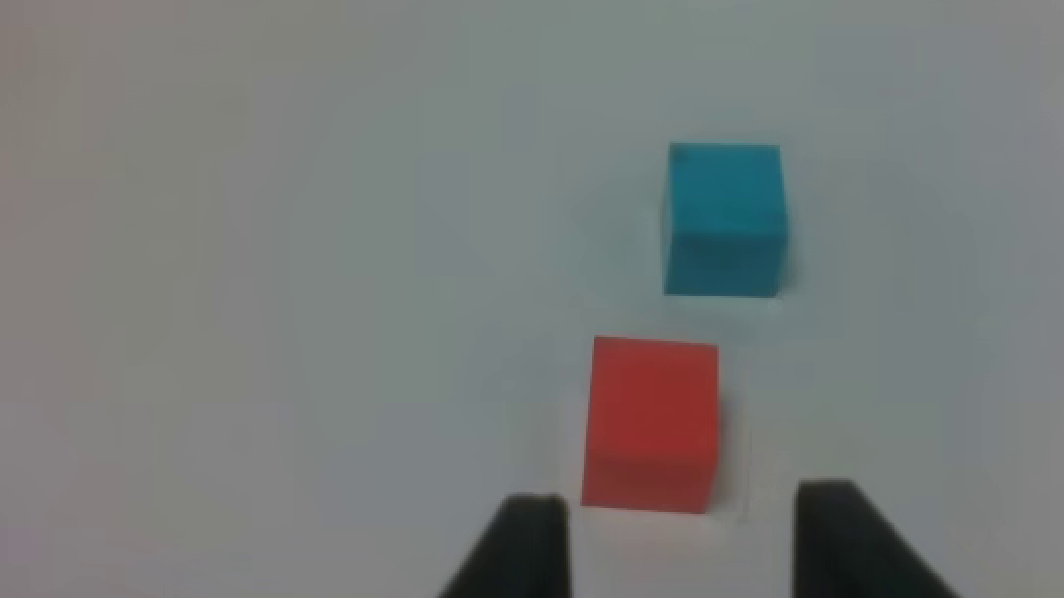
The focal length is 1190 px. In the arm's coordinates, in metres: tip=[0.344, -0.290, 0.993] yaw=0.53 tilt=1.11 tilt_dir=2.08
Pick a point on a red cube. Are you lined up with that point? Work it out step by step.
Red cube: at (651, 420)
Spot straight below the gripper: below the picture
Error right in the picture ≈ 0.023 m
Error up in the picture ≈ 0.141 m
Picture right, in the arm's axes = (cos(yaw), sin(yaw)) = (cos(0.53), sin(0.53)) = (0.863, 0.506)
Picture up, in the arm's axes = (-sin(yaw), cos(yaw)) = (-0.506, 0.863)
Move = error right × picture right + error up × picture up = 0.023 × (0.863, 0.506) + 0.141 × (-0.506, 0.863) = (-0.051, 0.133) m
Goal = tip + move = (0.344, -0.290) + (-0.051, 0.133) = (0.293, -0.157) m
Distance to move = √((-0.051)² + 0.133²) = 0.142 m
Lined up (within 0.02 m)? 0.142 ≥ 0.02, so no
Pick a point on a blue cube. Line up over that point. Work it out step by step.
Blue cube: at (727, 216)
Spot straight below the gripper: below the picture
Error right in the picture ≈ 0.051 m
Error up in the picture ≈ 0.219 m
Picture right, in the arm's axes = (cos(yaw), sin(yaw)) = (cos(0.53), sin(0.53)) = (0.863, 0.506)
Picture up, in the arm's axes = (-sin(yaw), cos(yaw)) = (-0.506, 0.863)
Move = error right × picture right + error up × picture up = 0.051 × (0.863, 0.506) + 0.219 × (-0.506, 0.863) = (-0.067, 0.215) m
Goal = tip + move = (0.344, -0.290) + (-0.067, 0.215) = (0.277, -0.075) m
Distance to move = √((-0.067)² + 0.215²) = 0.225 m
Lined up already (within 0.02 m)? 0.225 ≥ 0.02, so no
